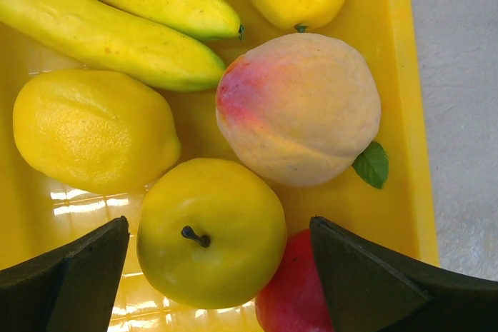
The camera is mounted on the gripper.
Q1. In this image, how far are the gripper's fingertips from the food near <211, 235>? No need to be exact. Spell it out.
A1. Eight millimetres.

Q2. Distance between end-effector fingertips and the red apple near <291, 312>? No need to be exact. Spell it out.
A2. Fifty-one millimetres.

Q3. How far forward of the tool tip is the yellow fruit near <93, 128>, along the tool axis? No need to be exact. Spell it out.
A3. Twenty-nine millimetres.

Q4. Exercise: find the lateral displacement from the fingertips to the yellow fruit near <93, 128>. No need to be exact. Spell it out.
A4. Fifty-six millimetres to the left.

